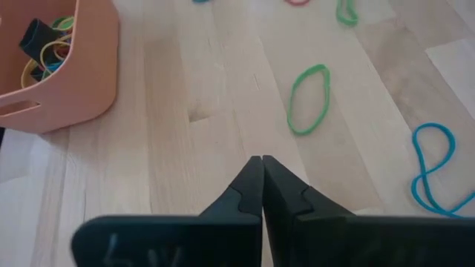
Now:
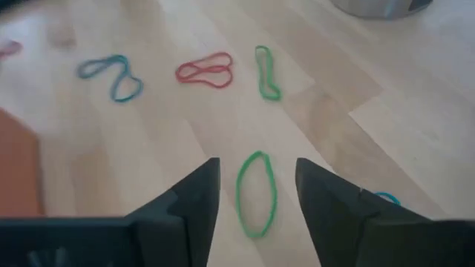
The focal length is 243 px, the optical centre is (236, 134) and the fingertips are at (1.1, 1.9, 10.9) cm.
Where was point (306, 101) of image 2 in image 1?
[381, 31]
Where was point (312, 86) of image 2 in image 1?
[392, 18]
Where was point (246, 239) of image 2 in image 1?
[289, 133]
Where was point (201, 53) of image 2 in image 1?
out of view
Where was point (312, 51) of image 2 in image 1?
out of view
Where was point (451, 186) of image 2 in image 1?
out of view
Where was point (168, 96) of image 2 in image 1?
[245, 6]
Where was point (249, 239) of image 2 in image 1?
[291, 134]
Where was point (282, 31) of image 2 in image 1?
out of view
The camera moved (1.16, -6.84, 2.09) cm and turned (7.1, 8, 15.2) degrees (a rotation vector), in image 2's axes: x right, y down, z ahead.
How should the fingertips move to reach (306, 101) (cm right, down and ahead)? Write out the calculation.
In image 1: (381, 31)
Lens distortion: small
With the camera's turn undone = (381, 31) rotated by (-7.1, -8, -15.2) degrees = (309, 44)
Shift in y = 44 - 101 = -57 px
Pixels from centre = 44 - 134 = -90 px
Depth = (focal length * move down - pixels from centre * move ahead) / shift = (243 * (-6.84) - (-90) * 2.09) / (-57) = (-1662.12 - (-188.1)) / (-57) = -1474.02 / (-57) = 25.9 cm
Right of the camera = (x - centre x) * depth / focal length = (306 - 236) * 25.9 / 243 = 7.5 cm
Down from the camera = (y - centre y) * depth / focal length = (101 - 134) * 25.9 / 243 = -3.5 cm
From the fingertips = (right, down, depth) - fingertips = (7.5, -3.5, 25.9) - (1.1, 1.9, 10.9) = (6.4, -5.4, 15.0) cm
Between the fingers? no
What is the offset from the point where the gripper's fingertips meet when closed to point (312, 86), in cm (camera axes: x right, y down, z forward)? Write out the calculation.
In image 1: (392, 18)
Lens distortion: small
With the camera's turn undone = (392, 18) rotated by (-7.1, -8, -15.2) degrees = (314, 31)
Shift in y = 31 - 86 = -55 px
Pixels from centre = 31 - 134 = -103 px
Depth = (focal length * move down - pixels from centre * move ahead) / shift = (243 * (-6.84) - (-103) * 2.09) / (-55) = (-1662.12 - (-215.27)) / (-55) = -1446.85 / (-55) = 26.3 cm
Right of the camera = (x - centre x) * depth / focal length = (312 - 236) * 26.3 / 243 = 8.2 cm
Down from the camera = (y - centre y) * depth / focal length = (86 - 134) * 26.3 / 243 = -5.2 cm
From the fingertips = (right, down, depth) - fingertips = (8.2, -5.2, 26.3) - (1.1, 1.9, 10.9) = (7.1, -7.1, 15.4) cm
Between the fingers? no
